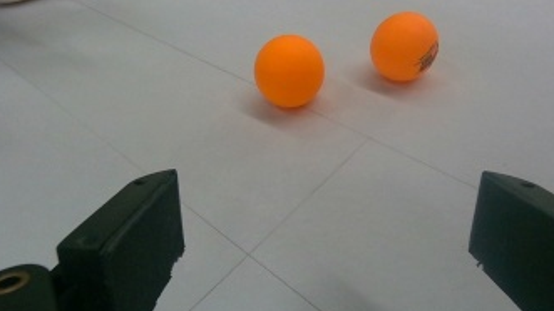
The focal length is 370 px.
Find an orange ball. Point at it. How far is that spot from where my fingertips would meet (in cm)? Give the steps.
Where the fingertips would meet: pixel (321, 193), depth ≈ 11.2 cm
Orange ball: pixel (288, 67), depth ≈ 19.1 cm
Ahead = object depth − fingertip depth = 19.1 − 11.2 = 7.9 cm
Right of the fingertips ≈ -1.1 cm
Down from the fingertips ≈ -6.1 cm
Total distance = √(ahead² + right² + down²) = √(7.9² + (-1.1)² + (-6.1)²) = 10.0 cm
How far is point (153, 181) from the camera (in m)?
0.088
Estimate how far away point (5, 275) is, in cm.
6.2
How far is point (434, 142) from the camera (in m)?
0.193
